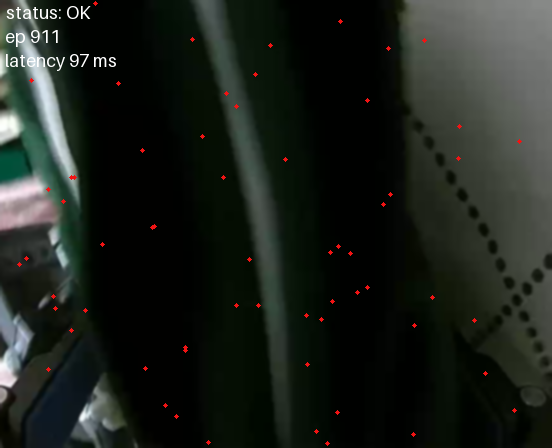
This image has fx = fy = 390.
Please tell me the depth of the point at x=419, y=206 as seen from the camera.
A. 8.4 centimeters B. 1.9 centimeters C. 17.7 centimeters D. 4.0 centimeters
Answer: C
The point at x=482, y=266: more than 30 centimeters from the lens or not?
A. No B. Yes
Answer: A
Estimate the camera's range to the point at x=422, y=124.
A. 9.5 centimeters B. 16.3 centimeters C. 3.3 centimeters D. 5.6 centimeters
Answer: B
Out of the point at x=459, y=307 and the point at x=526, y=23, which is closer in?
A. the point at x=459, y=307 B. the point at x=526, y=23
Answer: B
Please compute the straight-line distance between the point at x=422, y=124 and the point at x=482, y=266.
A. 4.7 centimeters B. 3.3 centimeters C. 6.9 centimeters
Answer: C
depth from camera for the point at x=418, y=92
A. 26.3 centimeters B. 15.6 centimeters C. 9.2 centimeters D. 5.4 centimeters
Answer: B
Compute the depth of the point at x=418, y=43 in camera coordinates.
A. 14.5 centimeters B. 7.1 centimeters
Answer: A
